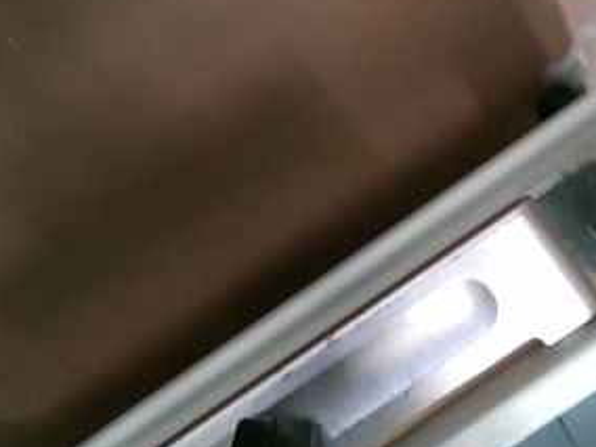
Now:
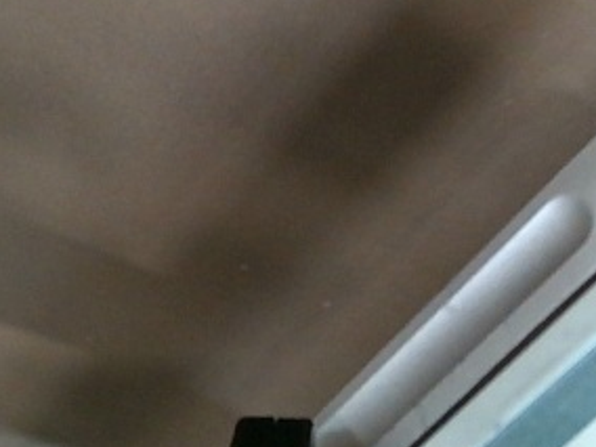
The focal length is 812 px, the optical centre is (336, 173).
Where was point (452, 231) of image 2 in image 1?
[130, 4]
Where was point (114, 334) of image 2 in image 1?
out of view
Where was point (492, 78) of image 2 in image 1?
out of view
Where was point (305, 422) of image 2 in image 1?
on the gripper
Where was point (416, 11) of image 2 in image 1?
out of view
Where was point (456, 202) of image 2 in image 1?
out of view
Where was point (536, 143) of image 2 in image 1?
out of view
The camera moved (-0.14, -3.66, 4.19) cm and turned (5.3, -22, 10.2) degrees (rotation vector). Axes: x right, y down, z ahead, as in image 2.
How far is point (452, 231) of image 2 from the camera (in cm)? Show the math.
Match in image 1: (130, 4)
Lens distortion: small
Without the rotation = (130, 4) rotated by (-5.3, 22, -10.2) degrees = (427, 95)
Disparity in y = 95 - 231 = -136 px
Pixels from centre = 95 - 173 = -78 px
Depth = (focal length * move down - pixels from centre * move ahead) / disparity = (812 * (-3.66) - (-78) * 4.19) / (-136) = (-2971.92 - (-326.82)) / (-136) = -2645.1 / (-136) = 19.4 cm
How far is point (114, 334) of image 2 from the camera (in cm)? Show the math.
Match in image 1: out of view, so can't triangulate
Depth by eye: about 18.0 cm
